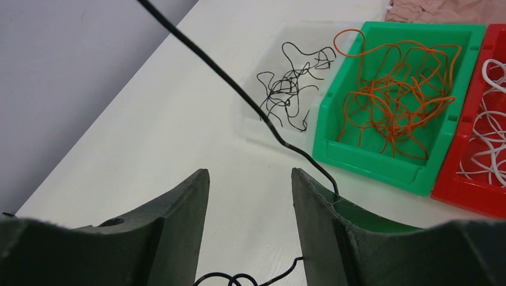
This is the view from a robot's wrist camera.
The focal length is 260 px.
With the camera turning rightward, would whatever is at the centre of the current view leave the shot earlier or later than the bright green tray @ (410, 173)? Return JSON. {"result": "earlier"}
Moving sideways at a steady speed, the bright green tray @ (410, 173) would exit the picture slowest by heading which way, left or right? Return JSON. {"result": "left"}
